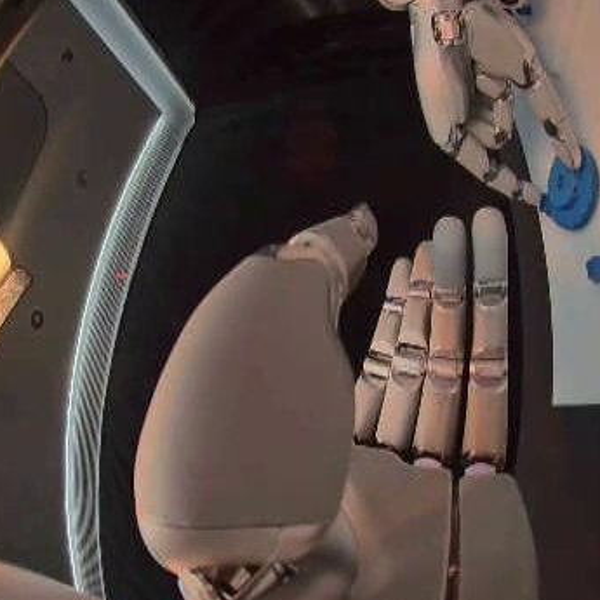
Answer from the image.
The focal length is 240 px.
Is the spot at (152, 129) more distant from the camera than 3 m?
no
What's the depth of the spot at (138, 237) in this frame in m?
I'd estimate 1.22 m.
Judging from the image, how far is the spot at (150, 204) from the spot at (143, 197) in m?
Somewhere around 0.06 m.
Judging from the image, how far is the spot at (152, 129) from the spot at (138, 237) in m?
About 0.64 m, straight-line.
